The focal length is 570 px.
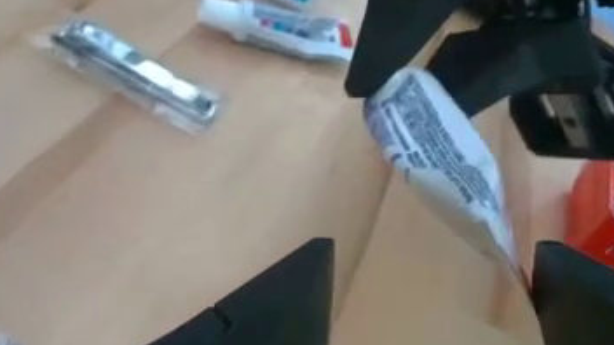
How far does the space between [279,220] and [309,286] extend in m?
0.181

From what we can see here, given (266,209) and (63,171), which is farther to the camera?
(266,209)

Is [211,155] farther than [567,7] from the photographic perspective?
Yes

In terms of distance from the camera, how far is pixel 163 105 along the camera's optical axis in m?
0.285

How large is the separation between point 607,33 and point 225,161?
1.760 ft

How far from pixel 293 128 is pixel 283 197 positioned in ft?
0.166

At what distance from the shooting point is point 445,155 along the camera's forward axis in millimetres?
121

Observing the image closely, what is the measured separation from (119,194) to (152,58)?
0.091 m

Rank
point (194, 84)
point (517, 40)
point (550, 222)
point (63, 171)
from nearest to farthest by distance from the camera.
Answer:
point (517, 40) < point (63, 171) < point (194, 84) < point (550, 222)

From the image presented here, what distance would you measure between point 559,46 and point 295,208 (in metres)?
0.143

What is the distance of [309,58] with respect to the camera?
14.06 inches

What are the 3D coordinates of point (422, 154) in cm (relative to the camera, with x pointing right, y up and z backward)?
(2.6, 0.4, -12.1)

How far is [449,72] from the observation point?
187 millimetres

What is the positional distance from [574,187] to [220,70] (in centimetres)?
23.9

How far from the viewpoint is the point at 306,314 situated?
84mm

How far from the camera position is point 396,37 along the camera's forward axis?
157mm

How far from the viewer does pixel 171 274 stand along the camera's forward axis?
22.9cm

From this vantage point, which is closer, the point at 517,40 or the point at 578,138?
the point at 517,40

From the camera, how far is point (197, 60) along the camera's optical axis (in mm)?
318

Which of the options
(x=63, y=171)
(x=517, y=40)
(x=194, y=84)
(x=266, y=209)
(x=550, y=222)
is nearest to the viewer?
(x=517, y=40)

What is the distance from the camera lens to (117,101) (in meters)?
0.277

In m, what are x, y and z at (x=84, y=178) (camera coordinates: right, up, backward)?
(-0.088, -0.002, -0.244)

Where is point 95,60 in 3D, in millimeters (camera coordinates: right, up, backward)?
(-98, 53, -282)
